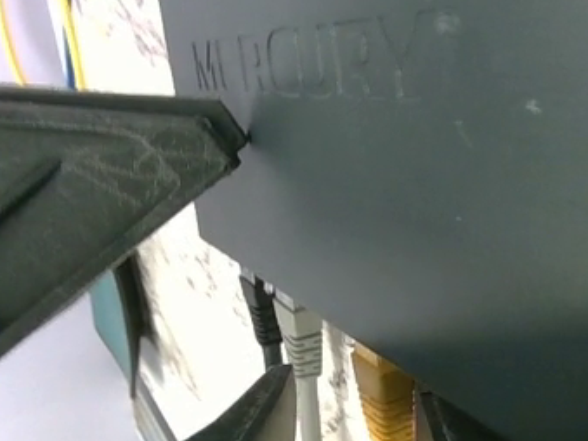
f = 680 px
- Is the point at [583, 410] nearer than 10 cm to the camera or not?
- yes
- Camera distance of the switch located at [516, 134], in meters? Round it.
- I'd say 0.07 m.
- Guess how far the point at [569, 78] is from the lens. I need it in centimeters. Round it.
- 7 cm, roughly.
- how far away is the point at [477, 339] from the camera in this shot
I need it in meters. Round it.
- About 0.09 m.
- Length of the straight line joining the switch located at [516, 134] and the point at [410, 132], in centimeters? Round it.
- Estimated: 2 cm.
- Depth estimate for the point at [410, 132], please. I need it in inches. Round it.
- Estimated at 4 in.
